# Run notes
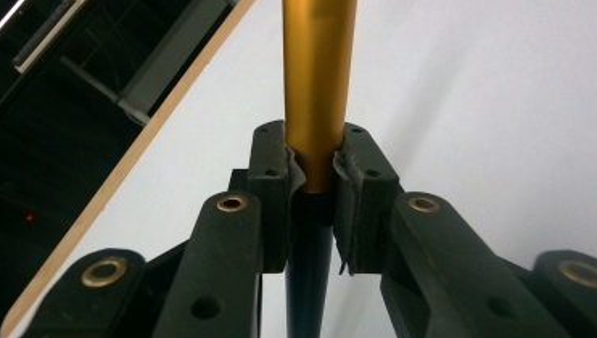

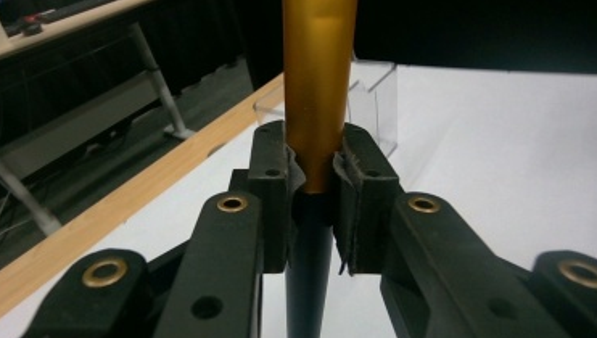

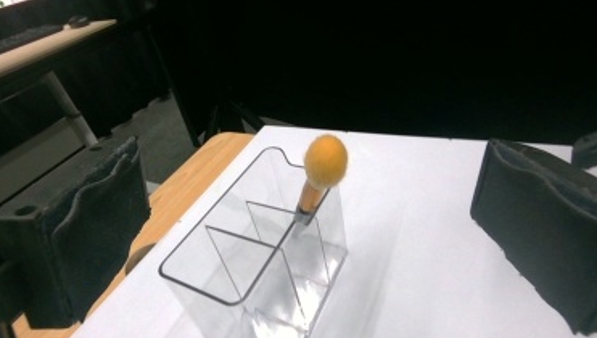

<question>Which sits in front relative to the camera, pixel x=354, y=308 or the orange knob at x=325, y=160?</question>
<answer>orange knob at x=325, y=160</answer>
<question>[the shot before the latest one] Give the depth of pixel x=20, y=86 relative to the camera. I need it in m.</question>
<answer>1.372</answer>
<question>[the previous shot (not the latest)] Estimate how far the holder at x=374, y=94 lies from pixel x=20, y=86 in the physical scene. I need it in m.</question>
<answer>1.642</answer>
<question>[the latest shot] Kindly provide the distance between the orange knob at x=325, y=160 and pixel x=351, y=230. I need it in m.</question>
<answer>0.182</answer>
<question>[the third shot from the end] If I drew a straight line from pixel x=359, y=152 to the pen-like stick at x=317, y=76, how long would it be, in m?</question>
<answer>0.022</answer>
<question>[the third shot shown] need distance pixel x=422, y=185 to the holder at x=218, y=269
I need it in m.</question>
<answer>0.229</answer>
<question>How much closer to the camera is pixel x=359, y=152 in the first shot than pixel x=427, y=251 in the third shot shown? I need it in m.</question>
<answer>0.205</answer>
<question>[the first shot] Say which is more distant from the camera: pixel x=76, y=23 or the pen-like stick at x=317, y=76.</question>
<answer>pixel x=76, y=23</answer>
